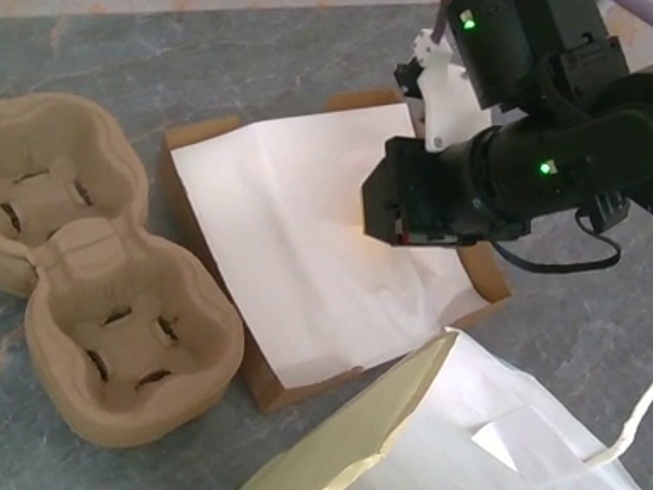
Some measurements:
**Can you tell if the moulded pulp cup carrier at (82,272) is more than 6.3 inches away from the camera?**
Yep

**Is it the spot at (338,22) or the brown box at (202,133) that's farther from the camera?**
spot at (338,22)

**Measure how far the brown box at (202,133) and the moulded pulp cup carrier at (82,272) are from each other. I need it in inches. Round it. Digits only.**
6

**Measure the spot at (565,177) to the spot at (426,117), straight line. I need it in inches. Round it. Digits only.**
5

**Q: distance between the spot at (558,329) and the spot at (523,75), in inches? Round it. Digits only.**
12

